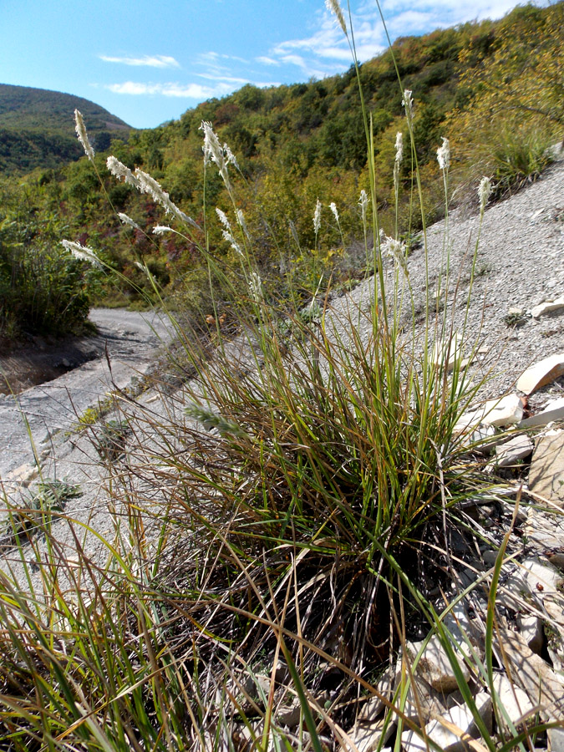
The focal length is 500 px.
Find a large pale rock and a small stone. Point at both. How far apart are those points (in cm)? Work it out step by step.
Large pale rock: pixel (490, 419), depth ≈ 109.8 cm
Small stone: pixel (511, 700), depth ≈ 65.3 cm
Offset in the image plane ≈ 36.5 cm
Depth offset = 109.8 − 65.3 = 44.5 cm
Straight-line distance = √(offset in the image plane² + depth offset²) = √(36.5² + 44.5²) = 57.6 cm
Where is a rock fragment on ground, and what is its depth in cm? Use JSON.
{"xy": [439, 666], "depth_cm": 70.2}
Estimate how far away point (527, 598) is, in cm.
74.0
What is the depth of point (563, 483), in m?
0.854
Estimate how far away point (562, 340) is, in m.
1.257
